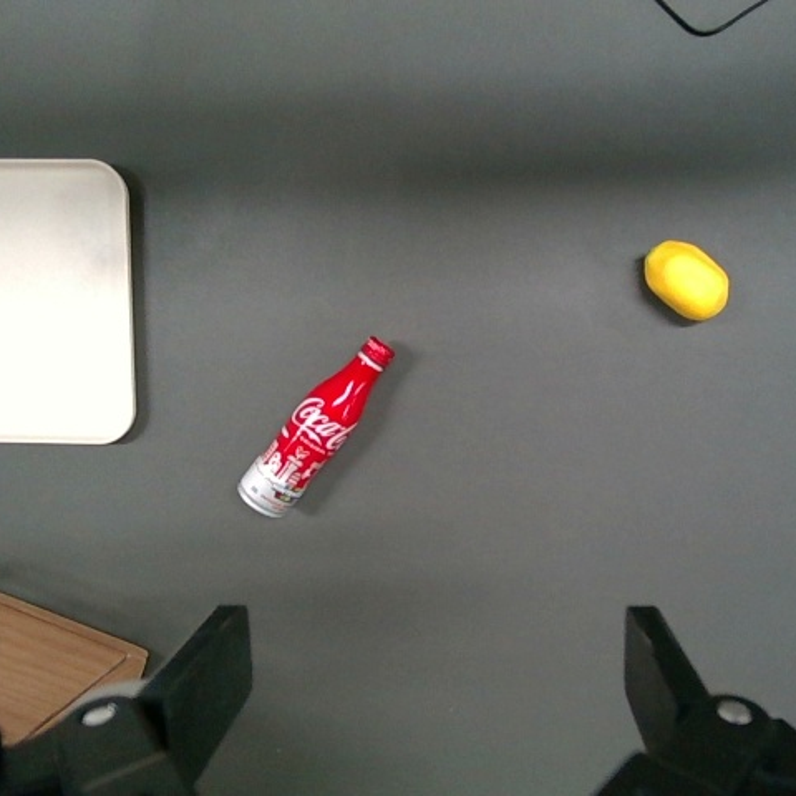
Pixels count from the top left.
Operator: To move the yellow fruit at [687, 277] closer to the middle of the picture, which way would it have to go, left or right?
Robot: left
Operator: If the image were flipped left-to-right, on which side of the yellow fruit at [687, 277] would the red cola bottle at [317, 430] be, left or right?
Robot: right
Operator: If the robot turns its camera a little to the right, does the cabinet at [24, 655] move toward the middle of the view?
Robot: no
